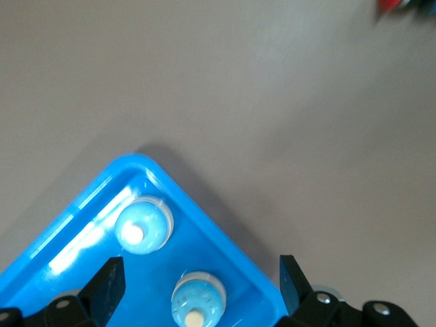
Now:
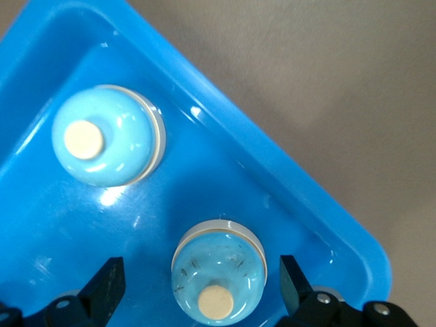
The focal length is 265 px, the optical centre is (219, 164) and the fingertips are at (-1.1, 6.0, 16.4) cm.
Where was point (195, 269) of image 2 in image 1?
[185, 301]
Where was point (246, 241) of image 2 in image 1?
[214, 287]
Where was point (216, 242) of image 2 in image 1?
[197, 287]
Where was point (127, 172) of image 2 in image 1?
[153, 247]
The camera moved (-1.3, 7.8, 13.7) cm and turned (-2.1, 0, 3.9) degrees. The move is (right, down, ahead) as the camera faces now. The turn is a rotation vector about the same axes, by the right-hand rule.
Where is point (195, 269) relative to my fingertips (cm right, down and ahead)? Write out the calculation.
Match in image 1: (185, 301)
Lens distortion: small
Corrected for the turn = (185, 301) rotated by (2.1, 0, -3.9) degrees = (195, 291)
Shift in y = 291 - 269 = 22 px
Pixels from centre = 291 - 164 = 127 px
Depth = (focal length * move down - pixels from centre * move ahead) / shift = (265 * 7.8 - 127 * 13.7) / 22 = (2067 - 1739.9) / 22 = 327.1 / 22 = 14.9 cm
Right of the camera = (x - centre x) * depth / focal length = (195 - 219) * 14.9 / 265 = -1.3 cm
Down from the camera = (y - centre y) * depth / focal length = (269 - 164) * 14.9 / 265 = 5.9 cm
From the fingertips = (right, down, depth) - fingertips = (-1.3, 5.9, 14.9) - (-1.1, 6.0, 16.4) = (-0.2, -0.1, -1.5) cm
Between the fingers? yes
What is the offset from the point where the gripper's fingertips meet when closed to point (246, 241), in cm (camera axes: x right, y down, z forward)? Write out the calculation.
Match in image 1: (214, 287)
Lens distortion: small
Corrected for the turn = (214, 287) rotated by (2.1, 0, -3.9) degrees = (222, 275)
Shift in y = 275 - 241 = 34 px
Pixels from centre = 275 - 164 = 111 px
Depth = (focal length * move down - pixels from centre * move ahead) / shift = (265 * 7.8 - 111 * 13.7) / 34 = (2067 - 1520.7) / 34 = 546.3 / 34 = 16.1 cm
Right of the camera = (x - centre x) * depth / focal length = (246 - 219) * 16.1 / 265 = 1.6 cm
Down from the camera = (y - centre y) * depth / focal length = (241 - 164) * 16.1 / 265 = 4.7 cm
From the fingertips = (right, down, depth) - fingertips = (1.6, 4.7, 16.1) - (-1.1, 6.0, 16.4) = (2.7, -1.3, -0.3) cm
Between the fingers? maybe
